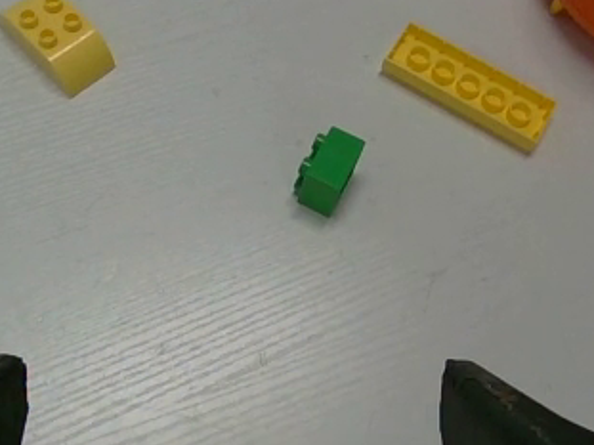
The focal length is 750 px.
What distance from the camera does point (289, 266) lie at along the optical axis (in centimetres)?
38.1

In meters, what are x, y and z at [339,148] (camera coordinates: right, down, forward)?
(0.020, -0.036, 0.378)

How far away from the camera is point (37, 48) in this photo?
395 millimetres

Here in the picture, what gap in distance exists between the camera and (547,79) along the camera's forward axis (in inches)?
17.88

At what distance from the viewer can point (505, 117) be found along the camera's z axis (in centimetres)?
43.0

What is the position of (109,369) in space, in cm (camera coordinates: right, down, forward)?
(-8.8, 6.9, 34.6)

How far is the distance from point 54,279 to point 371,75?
0.21 meters

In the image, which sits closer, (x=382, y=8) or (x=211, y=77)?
(x=211, y=77)

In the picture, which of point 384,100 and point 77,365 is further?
point 384,100

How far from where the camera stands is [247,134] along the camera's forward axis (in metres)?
0.41

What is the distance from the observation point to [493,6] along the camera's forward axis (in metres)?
0.47

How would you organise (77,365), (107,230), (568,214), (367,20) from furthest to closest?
1. (367,20)
2. (568,214)
3. (107,230)
4. (77,365)

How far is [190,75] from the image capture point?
420 millimetres

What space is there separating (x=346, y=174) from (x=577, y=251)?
137 mm

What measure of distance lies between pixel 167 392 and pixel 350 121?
0.18 m

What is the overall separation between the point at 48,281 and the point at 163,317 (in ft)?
0.19

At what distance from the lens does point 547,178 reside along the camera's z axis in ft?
1.40

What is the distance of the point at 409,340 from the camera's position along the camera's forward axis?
374 mm

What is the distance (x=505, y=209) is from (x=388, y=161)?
0.07 meters

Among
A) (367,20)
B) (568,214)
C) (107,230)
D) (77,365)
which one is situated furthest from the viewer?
(367,20)

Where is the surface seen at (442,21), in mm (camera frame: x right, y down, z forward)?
(85, -118, 460)

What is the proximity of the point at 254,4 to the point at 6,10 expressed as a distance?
0.453 ft

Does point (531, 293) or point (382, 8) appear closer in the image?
point (531, 293)
